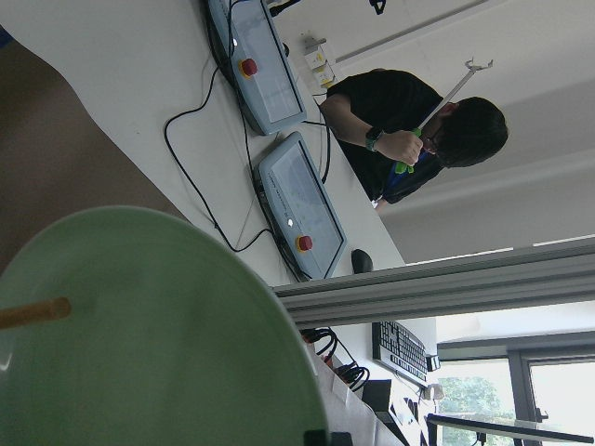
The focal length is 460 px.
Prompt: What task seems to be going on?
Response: Possibly handling something near a green dish.

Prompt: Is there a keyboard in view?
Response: Yes, a black keyboard is on the desk near the window.

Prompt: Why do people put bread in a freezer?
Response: Freezing bread slows staling and mould, so it keeps for longer.

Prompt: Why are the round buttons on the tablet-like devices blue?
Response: The round buttons on those devices are actually red, not blue.

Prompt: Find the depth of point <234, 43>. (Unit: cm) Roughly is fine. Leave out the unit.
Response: 81

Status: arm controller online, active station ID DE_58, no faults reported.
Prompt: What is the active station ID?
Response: The active station ID is DE_58.

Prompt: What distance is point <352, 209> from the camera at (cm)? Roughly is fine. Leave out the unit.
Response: 121

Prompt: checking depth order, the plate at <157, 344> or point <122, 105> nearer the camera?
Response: plate at <157, 344>

